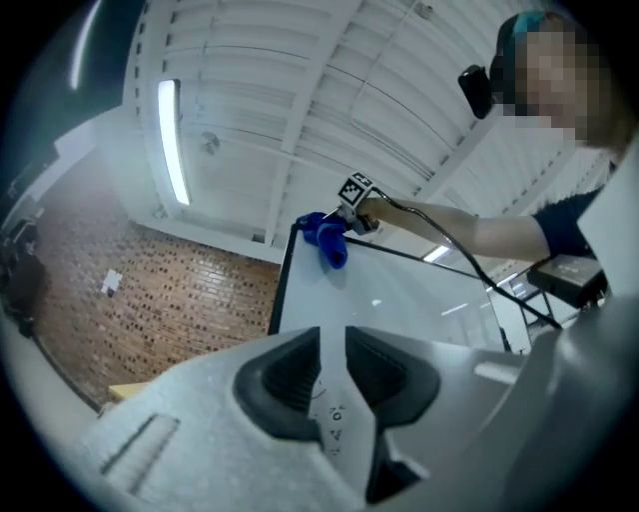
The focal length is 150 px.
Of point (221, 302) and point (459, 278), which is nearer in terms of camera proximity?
point (459, 278)

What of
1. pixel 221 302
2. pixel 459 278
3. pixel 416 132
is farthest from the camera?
pixel 221 302

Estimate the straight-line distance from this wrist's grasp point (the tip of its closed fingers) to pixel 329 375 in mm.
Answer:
196

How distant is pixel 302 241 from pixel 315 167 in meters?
1.231

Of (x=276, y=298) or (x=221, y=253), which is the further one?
(x=221, y=253)

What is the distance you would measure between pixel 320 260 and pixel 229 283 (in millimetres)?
1703

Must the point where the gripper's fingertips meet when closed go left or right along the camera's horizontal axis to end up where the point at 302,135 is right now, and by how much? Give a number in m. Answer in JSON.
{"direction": "left", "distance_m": 0.227}

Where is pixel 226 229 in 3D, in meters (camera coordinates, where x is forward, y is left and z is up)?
(1.955, 1.437, 0.396)

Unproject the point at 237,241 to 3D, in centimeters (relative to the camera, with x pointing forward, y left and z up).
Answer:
(185.1, 117.6, 20.5)

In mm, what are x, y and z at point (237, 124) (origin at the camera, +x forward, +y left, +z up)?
(1011, 807, 1203)

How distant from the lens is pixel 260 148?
1.175m

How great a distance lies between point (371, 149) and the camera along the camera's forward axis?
125.9 centimetres

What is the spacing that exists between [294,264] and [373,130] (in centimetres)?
148.6

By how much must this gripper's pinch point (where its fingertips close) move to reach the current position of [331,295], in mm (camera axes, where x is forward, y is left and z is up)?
(215, -5, -30)

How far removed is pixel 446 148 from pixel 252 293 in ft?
8.664

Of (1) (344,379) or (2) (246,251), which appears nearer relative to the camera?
(1) (344,379)

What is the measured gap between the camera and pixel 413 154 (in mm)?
1252

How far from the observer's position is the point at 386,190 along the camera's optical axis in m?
1.606

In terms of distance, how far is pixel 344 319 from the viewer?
11.95 inches

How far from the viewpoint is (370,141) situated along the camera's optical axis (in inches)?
47.17

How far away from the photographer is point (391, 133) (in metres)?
1.123

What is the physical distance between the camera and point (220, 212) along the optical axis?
1.709 m

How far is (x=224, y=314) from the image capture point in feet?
4.687

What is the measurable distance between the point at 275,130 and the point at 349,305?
1.544m

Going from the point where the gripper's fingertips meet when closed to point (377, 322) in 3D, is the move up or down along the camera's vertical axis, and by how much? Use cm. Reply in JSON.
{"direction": "down", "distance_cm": 9.7}

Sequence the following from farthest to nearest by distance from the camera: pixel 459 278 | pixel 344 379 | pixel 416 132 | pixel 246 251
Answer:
pixel 246 251 → pixel 416 132 → pixel 459 278 → pixel 344 379

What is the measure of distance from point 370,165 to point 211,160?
1.646 meters
